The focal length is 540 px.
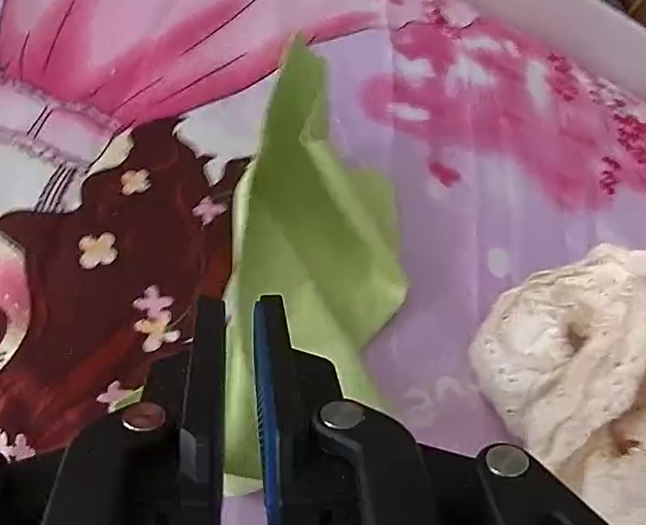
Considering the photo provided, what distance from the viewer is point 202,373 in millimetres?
94

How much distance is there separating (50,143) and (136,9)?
0.298 feet

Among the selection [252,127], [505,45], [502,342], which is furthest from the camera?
[505,45]

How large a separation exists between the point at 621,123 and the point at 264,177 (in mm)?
277

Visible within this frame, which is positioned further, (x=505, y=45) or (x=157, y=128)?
(x=505, y=45)

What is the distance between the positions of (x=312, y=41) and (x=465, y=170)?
99 millimetres

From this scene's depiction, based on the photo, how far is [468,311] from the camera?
0.213 metres

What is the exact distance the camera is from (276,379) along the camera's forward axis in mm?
94

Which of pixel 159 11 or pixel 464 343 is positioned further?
pixel 159 11

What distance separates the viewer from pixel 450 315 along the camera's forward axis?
20.8cm

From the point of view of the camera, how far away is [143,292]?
0.563 feet

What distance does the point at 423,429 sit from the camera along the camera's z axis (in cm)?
18.4

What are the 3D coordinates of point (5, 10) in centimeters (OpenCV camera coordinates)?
(-14.5, -11.4, 19.7)

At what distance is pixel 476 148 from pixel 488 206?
34 millimetres

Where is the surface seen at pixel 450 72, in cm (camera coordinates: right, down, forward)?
(7.3, -10.1, 27.8)

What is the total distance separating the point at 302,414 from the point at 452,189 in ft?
0.565

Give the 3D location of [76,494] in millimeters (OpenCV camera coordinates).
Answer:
(-32, 33, 64)

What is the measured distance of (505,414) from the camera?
0.189m

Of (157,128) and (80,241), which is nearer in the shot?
(80,241)

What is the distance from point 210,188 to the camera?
0.647 feet

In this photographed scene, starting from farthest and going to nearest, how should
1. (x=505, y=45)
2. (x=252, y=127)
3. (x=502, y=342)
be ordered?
(x=505, y=45) > (x=252, y=127) > (x=502, y=342)

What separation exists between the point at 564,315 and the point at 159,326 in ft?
0.466

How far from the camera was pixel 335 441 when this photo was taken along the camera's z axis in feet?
0.263
